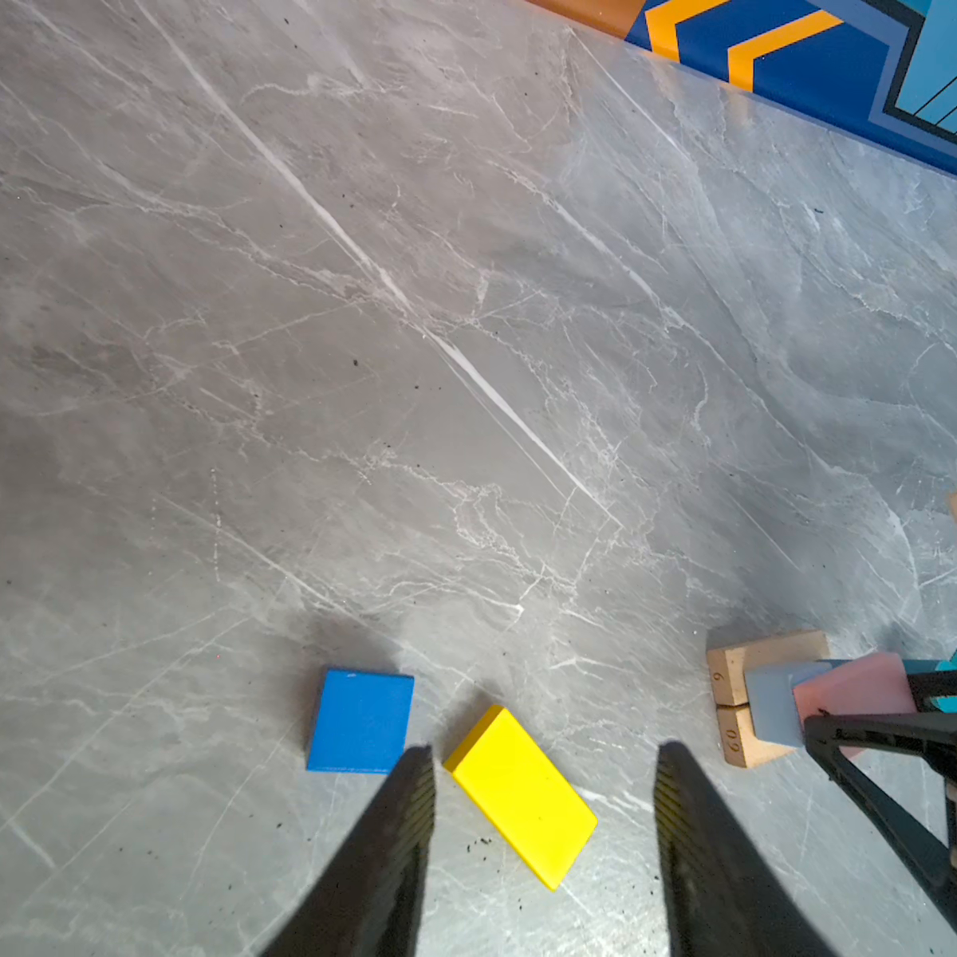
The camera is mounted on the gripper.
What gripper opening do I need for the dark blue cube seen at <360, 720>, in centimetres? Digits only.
3.0
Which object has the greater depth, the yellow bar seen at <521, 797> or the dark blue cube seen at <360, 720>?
yellow bar
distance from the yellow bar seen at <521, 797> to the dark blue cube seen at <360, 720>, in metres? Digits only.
0.073
